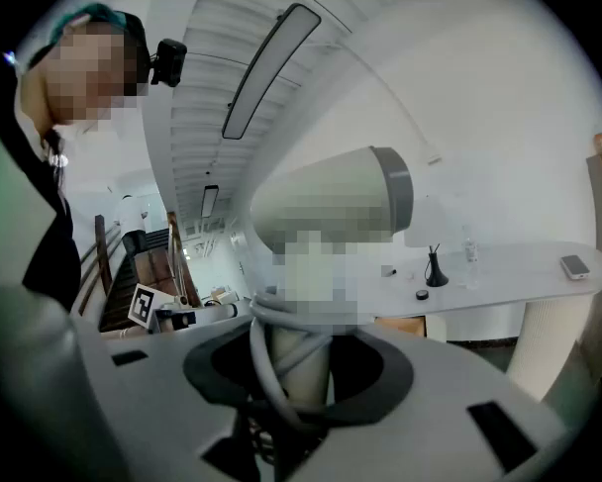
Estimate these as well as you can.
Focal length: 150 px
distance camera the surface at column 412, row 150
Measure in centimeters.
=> 72.5 centimeters
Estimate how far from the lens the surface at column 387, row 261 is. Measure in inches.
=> 39.9 inches
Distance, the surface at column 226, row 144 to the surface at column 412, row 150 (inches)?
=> 83.0 inches
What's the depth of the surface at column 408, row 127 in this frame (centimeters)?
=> 69.1 centimeters
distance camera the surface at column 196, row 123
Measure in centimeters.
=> 121.8 centimeters
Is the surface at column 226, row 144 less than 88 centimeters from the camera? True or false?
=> False
